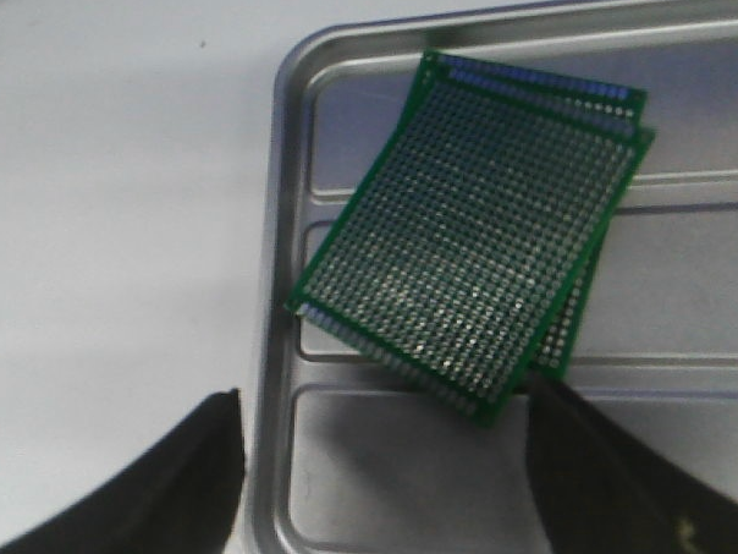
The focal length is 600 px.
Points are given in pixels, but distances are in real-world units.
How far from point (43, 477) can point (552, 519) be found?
138mm

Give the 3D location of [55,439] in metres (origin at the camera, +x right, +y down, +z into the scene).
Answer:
(-0.087, 0.045, 0.171)

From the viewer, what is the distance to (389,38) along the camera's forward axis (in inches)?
6.69

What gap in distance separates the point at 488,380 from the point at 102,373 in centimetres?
10.8

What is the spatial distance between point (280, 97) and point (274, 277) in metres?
0.052

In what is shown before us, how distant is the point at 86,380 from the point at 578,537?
13.8 centimetres

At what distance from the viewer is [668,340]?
0.141m

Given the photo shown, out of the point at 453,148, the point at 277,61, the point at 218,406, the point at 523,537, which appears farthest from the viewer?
the point at 277,61

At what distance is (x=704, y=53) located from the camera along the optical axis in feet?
0.510

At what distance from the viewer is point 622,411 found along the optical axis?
0.139m

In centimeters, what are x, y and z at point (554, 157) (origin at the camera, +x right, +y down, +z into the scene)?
(4.8, -3.1, 15.5)

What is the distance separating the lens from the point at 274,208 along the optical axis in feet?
0.550

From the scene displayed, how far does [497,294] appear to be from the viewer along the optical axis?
0.148 meters

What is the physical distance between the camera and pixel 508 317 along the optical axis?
0.146 m

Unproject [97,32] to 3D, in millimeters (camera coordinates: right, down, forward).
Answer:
(-91, -82, 203)

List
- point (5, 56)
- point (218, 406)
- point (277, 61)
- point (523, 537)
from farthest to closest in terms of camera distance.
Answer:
point (5, 56) > point (277, 61) > point (523, 537) > point (218, 406)

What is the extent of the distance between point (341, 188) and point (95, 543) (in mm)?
115

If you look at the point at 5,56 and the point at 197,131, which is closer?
the point at 197,131

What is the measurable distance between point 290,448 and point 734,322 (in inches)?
4.33

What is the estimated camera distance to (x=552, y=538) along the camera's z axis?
0.104 m

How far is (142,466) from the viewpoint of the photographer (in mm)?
87

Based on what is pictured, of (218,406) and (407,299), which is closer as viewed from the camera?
(218,406)

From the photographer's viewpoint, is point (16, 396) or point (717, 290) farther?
point (16, 396)
